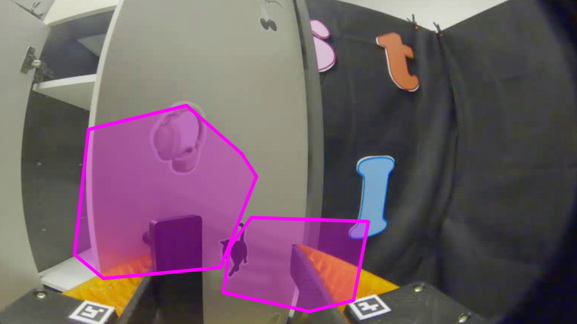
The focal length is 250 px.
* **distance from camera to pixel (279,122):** 26cm
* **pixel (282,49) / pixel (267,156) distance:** 16cm
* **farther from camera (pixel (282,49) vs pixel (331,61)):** Pixel (331,61)
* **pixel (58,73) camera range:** 30cm
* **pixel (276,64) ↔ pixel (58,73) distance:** 47cm
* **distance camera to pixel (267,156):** 24cm
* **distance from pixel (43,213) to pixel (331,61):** 90cm
